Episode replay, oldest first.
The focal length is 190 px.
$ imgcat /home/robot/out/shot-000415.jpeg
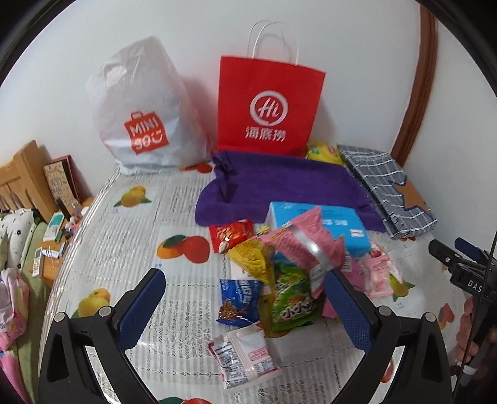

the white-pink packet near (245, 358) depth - 15.7 cm
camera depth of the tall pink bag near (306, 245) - 19.0 cm
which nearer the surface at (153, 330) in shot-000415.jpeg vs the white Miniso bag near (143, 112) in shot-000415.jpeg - the surface at (153, 330) in shot-000415.jpeg
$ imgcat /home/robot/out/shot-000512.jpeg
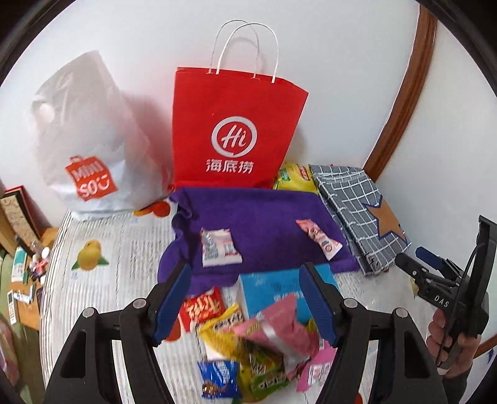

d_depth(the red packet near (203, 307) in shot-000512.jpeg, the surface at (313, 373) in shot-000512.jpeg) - 7.3 cm
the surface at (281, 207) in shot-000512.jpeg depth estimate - 44.4 cm
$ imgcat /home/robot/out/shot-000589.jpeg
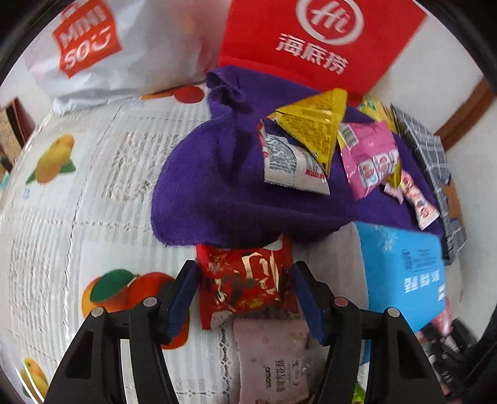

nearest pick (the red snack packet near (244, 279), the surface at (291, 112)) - the red snack packet near (244, 279)
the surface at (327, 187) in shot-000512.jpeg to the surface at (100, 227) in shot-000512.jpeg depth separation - 13.7 cm
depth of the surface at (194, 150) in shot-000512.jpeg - 33.1 cm
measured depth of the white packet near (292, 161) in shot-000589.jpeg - 14.7 cm
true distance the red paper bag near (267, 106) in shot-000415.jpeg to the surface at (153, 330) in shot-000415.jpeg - 45.8 cm
